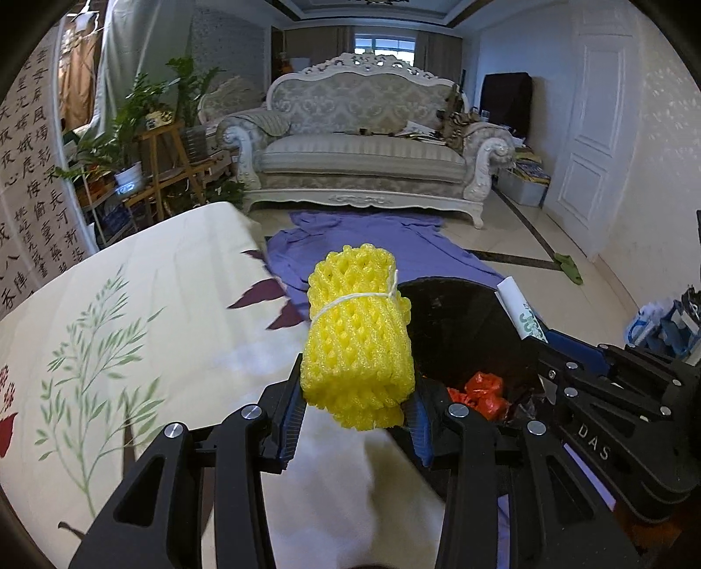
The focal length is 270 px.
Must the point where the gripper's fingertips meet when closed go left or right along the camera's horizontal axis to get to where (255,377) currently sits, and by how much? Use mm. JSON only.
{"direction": "left", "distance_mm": 64}

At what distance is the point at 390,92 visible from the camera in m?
1.654

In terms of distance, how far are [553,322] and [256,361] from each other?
1.348 m

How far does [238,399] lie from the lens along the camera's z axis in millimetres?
148

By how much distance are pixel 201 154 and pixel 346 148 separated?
2.711 ft

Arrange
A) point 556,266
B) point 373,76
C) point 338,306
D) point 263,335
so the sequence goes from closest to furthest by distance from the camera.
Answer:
point 338,306
point 263,335
point 556,266
point 373,76

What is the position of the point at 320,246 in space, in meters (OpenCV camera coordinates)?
(-0.178, -0.250, 1.392)

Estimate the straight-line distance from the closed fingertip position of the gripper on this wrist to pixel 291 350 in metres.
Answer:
0.063

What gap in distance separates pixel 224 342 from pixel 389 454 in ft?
0.444

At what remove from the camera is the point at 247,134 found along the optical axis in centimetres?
134.6

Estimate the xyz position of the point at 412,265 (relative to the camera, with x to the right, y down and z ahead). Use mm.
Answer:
(285, -138, 1286)

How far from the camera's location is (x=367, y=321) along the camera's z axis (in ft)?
0.325

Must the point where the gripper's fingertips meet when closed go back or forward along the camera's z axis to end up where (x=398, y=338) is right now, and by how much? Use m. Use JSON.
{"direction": "back", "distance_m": 0.033}

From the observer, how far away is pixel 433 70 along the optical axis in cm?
380.0

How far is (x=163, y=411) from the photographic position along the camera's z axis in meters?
0.133

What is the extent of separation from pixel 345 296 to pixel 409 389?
0.044m

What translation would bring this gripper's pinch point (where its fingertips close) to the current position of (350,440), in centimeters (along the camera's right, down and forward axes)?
(-0.2, 4.6, 0.3)

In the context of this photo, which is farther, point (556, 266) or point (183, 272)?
point (556, 266)

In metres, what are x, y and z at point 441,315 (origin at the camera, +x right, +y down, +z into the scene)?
(0.124, 0.031, 0.370)

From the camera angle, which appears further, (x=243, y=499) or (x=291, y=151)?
(x=291, y=151)

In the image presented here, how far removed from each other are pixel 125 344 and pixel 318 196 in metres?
1.573

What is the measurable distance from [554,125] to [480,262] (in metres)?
2.035

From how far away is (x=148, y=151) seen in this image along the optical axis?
873 millimetres

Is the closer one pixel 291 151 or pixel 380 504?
pixel 380 504

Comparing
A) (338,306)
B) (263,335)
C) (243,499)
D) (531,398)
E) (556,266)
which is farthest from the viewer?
(556,266)

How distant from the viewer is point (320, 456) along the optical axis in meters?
0.126

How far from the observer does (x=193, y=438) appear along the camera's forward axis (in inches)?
2.58
